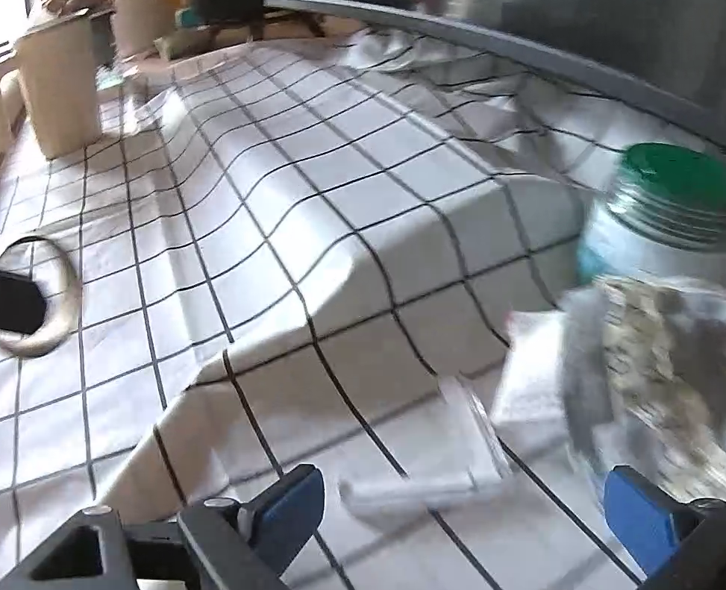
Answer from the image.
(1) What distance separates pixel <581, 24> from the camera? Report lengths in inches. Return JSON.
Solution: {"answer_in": 11.3}
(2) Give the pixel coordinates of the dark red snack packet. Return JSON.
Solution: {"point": null}
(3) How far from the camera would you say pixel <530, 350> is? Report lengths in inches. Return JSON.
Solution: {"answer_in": 8.1}
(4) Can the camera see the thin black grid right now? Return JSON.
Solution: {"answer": true}
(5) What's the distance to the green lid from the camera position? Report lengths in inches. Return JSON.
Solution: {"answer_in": 7.9}
